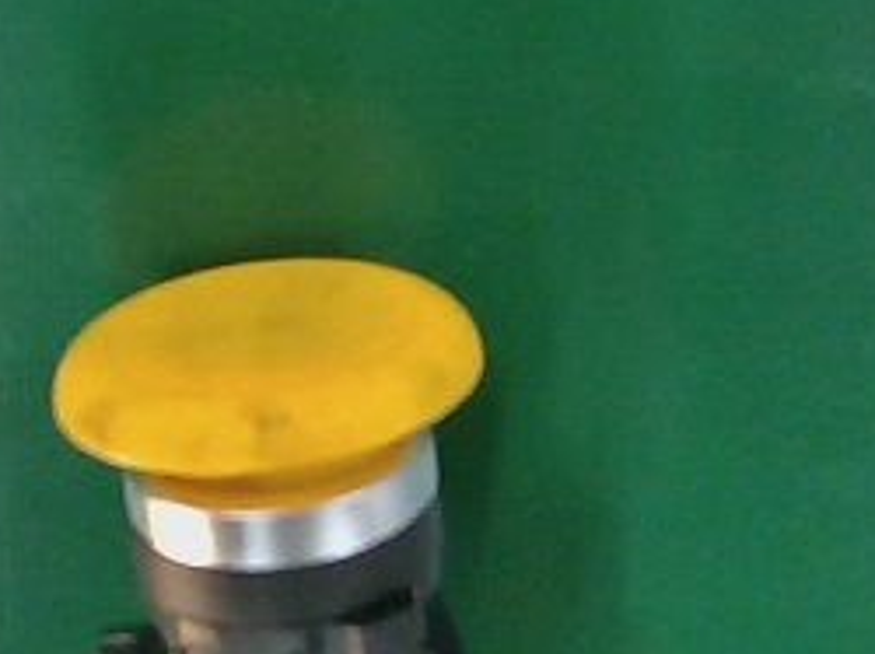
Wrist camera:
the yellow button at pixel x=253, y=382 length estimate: 4.1 cm.
